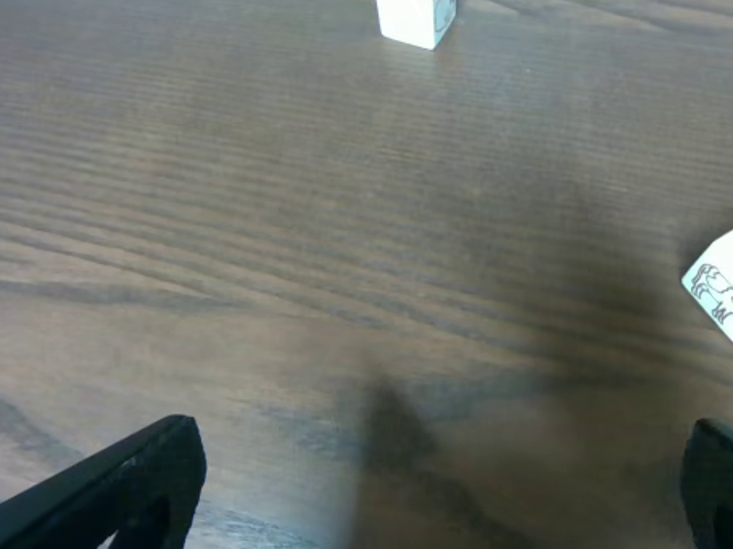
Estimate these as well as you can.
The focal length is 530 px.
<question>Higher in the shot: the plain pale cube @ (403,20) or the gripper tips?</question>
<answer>the plain pale cube @ (403,20)</answer>
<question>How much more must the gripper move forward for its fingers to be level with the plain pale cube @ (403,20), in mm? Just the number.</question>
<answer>206</answer>
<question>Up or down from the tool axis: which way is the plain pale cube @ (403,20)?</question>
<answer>up</answer>
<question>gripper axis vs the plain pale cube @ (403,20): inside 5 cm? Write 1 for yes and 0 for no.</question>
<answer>0</answer>
